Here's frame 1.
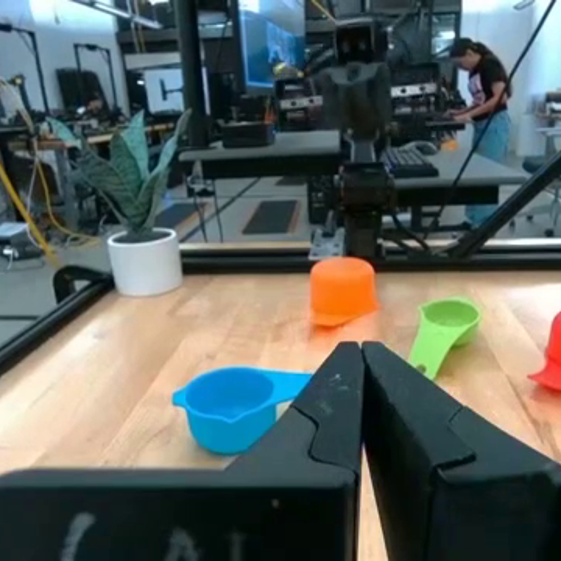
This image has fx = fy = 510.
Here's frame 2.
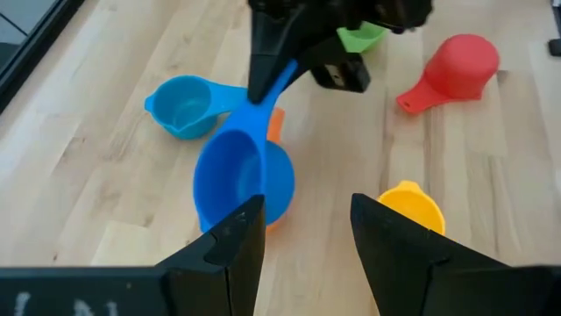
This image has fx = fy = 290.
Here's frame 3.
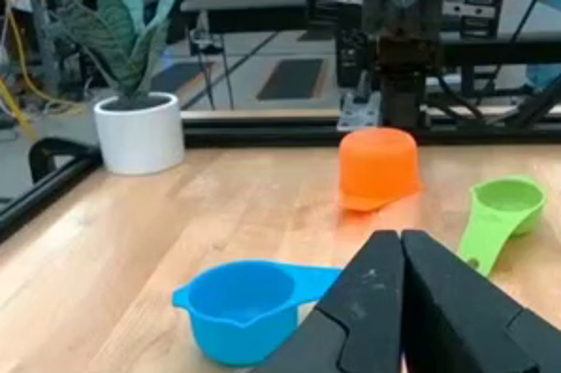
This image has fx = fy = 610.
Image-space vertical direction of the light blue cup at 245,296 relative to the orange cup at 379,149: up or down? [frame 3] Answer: down
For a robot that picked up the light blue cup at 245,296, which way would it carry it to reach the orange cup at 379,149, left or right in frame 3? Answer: right
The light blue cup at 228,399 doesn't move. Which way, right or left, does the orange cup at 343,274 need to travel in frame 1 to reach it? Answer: left
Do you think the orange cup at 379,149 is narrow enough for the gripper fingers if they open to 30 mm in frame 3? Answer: nope
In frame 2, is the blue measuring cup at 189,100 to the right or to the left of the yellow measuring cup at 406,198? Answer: left
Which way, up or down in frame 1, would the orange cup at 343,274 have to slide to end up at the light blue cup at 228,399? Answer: down
